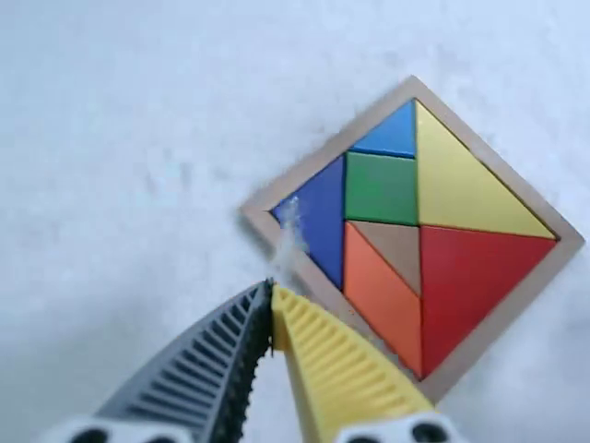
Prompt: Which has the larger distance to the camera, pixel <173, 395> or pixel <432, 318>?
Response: pixel <432, 318>

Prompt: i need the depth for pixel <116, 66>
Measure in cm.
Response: 21.7

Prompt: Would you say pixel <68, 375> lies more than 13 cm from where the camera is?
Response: yes

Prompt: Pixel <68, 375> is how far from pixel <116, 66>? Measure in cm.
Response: 15.1

